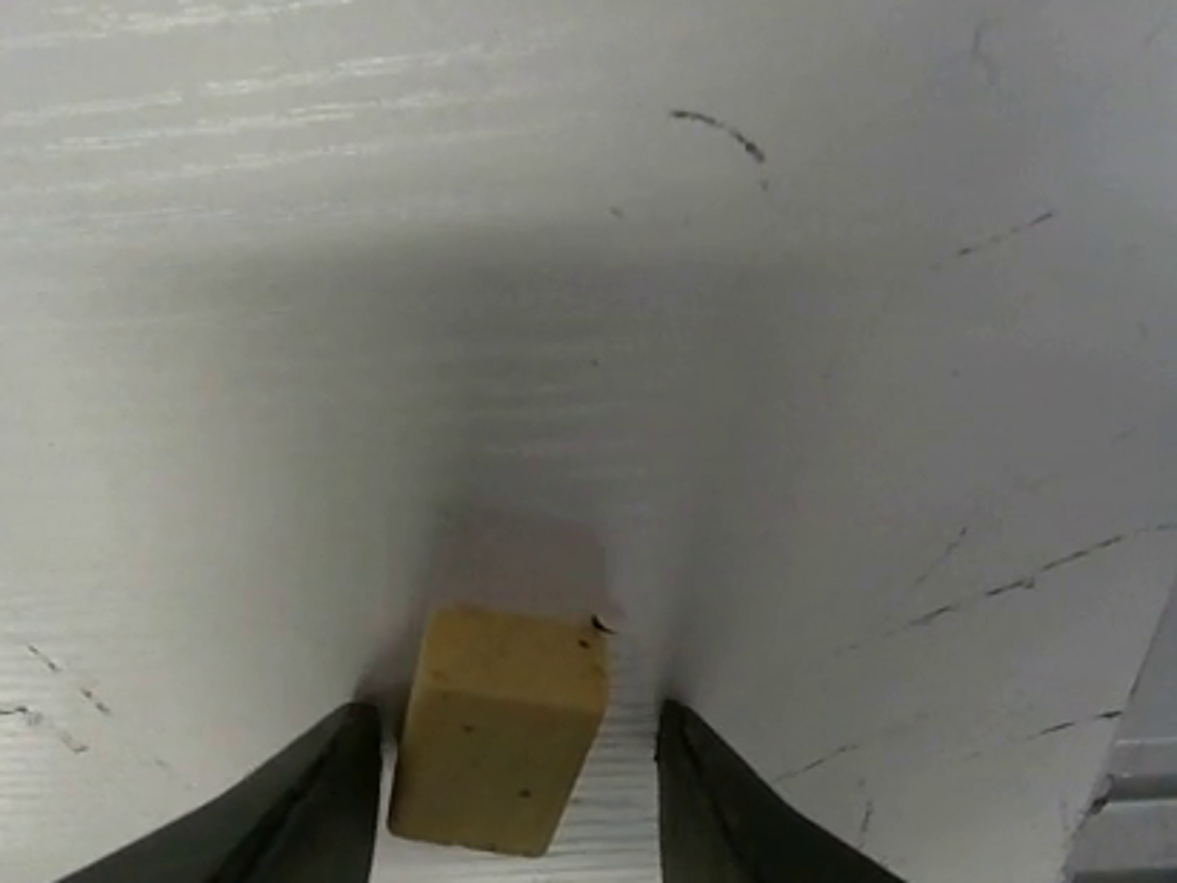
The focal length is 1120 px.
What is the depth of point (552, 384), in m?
0.111
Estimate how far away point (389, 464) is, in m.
0.118
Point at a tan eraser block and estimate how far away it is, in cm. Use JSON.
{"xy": [509, 690], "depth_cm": 12.8}
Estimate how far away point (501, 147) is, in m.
0.094
